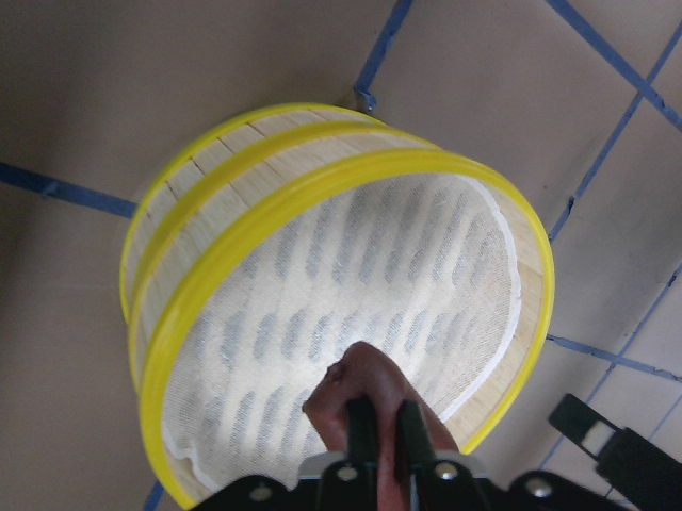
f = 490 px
Pixel (652, 225) lies at roughly 0.51 m from the camera.
Taking depth into account, pixel (623, 457) and pixel (618, 485) are 0.02 m apart.
Seen from the camera, pixel (618, 485) lies at a depth of 0.30 m.
In the depth comparison of pixel (623, 457) and pixel (421, 200), the closer one is pixel (421, 200).
The straight-line distance between pixel (290, 411) and pixel (652, 225) is 0.43 m.
Measured from the camera, pixel (400, 205) is 0.25 m away.
Pixel (368, 368) has a depth from the camera of 0.16 m.
Pixel (290, 411) lies at roughly 0.28 m from the camera.
